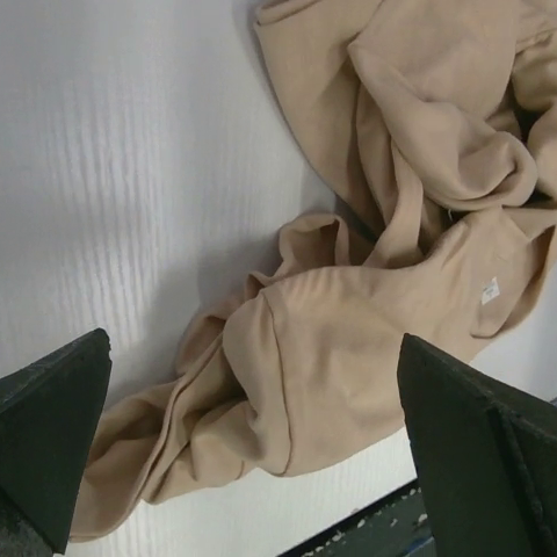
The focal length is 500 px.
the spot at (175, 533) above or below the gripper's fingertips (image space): below
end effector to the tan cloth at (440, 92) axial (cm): 15
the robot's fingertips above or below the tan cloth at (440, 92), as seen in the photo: below
